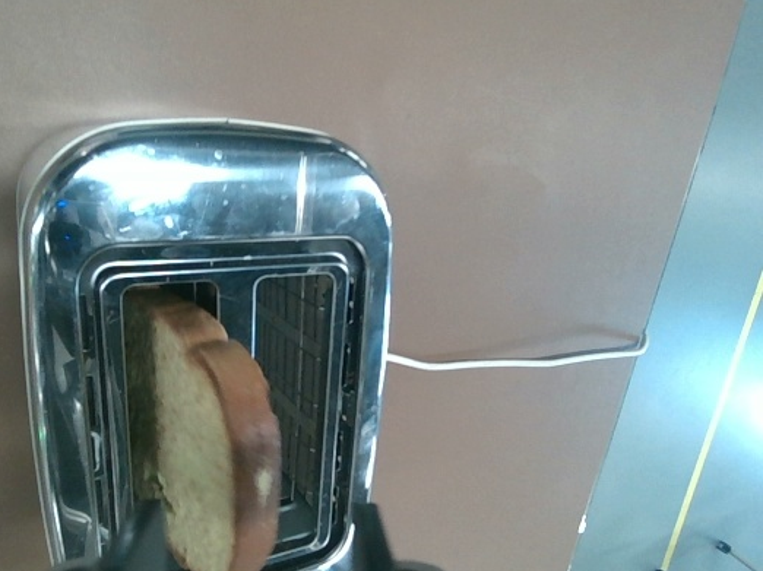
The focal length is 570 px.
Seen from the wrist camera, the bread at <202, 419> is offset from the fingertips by 2.3 centimeters left.
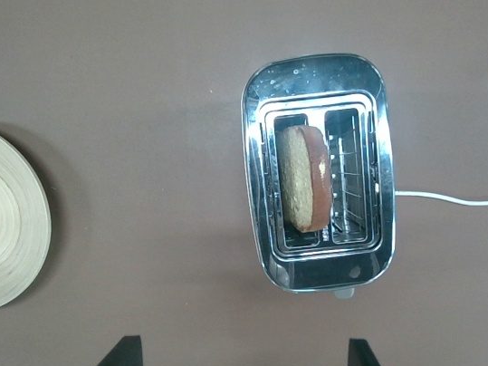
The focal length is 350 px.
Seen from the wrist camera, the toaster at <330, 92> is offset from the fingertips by 7.2 centimeters right.
